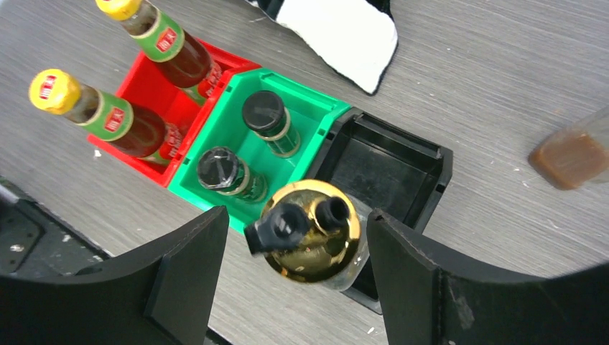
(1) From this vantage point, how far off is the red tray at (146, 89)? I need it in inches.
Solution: 15.0 in, roughly.
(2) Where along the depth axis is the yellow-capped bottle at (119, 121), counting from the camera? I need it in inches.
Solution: The depth is 10.7 in.
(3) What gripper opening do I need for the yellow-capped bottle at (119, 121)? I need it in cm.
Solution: Best guess: 3.8 cm.
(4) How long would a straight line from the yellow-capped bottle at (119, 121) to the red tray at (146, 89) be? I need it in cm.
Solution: Best guess: 12.7 cm.
